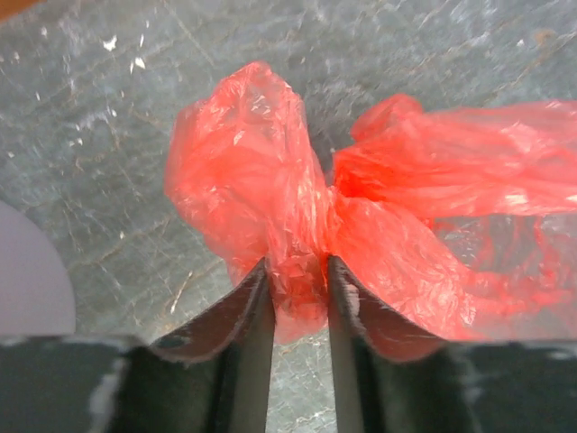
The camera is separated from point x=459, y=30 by 31.6 centimeters.
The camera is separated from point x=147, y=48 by 29.4 centimeters.
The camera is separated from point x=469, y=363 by 3.2 centimeters.
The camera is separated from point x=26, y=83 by 28.6 centimeters.
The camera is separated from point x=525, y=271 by 30.8 centimeters.
